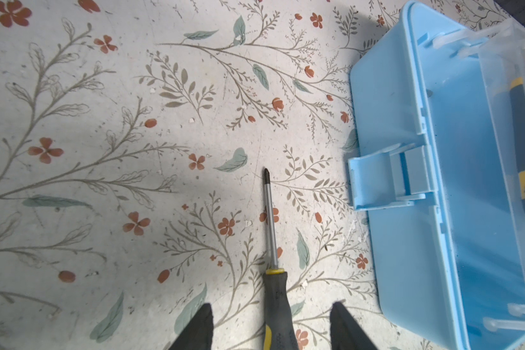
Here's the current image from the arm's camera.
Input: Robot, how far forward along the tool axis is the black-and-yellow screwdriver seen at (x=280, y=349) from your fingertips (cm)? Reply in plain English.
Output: The approach depth from the fingertips to the black-and-yellow screwdriver seen at (x=280, y=349) is about 2.3 centimetres.
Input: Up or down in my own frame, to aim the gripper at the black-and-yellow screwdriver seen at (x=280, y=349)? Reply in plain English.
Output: In the gripper's frame, the vertical direction toward the black-and-yellow screwdriver seen at (x=280, y=349) is down.
